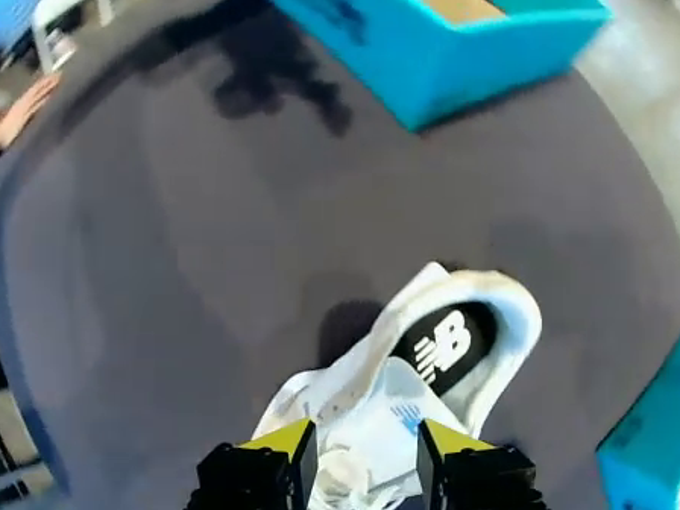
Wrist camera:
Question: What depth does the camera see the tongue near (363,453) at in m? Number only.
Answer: 0.148

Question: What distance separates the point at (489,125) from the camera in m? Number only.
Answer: 0.299

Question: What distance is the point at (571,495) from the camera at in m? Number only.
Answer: 0.220

